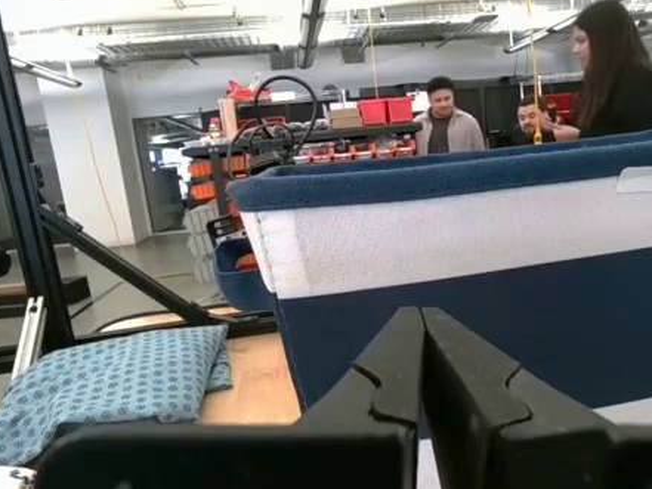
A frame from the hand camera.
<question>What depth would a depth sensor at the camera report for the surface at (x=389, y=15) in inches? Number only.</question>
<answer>160</answer>
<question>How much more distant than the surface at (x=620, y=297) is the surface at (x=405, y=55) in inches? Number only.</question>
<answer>161</answer>
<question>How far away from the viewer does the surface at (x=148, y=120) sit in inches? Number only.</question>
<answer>188</answer>
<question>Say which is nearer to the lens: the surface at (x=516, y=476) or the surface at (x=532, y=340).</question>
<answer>surface at (x=516, y=476)</answer>
